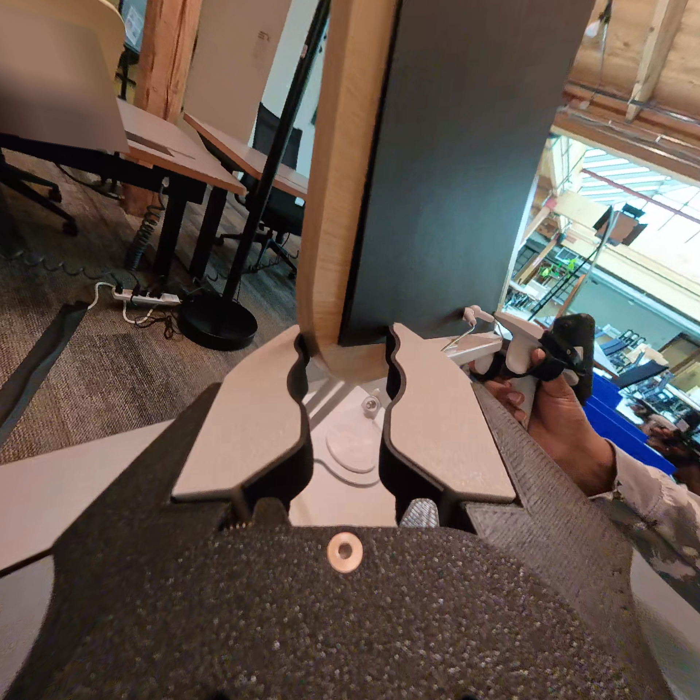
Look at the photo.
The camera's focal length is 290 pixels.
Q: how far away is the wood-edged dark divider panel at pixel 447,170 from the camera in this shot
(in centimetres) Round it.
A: Maybe 16 centimetres.
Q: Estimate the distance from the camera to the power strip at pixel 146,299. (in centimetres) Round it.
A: About 131 centimetres from the camera.
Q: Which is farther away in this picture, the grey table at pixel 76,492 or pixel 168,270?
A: Pixel 168,270 is deeper.
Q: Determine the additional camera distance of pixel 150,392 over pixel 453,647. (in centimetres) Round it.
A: It's 102 centimetres deeper.
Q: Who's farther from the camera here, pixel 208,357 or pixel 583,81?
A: Pixel 583,81 is farther.
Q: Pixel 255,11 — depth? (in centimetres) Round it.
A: About 362 centimetres from the camera.
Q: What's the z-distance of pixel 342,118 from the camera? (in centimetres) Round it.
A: Somewhere near 10 centimetres.
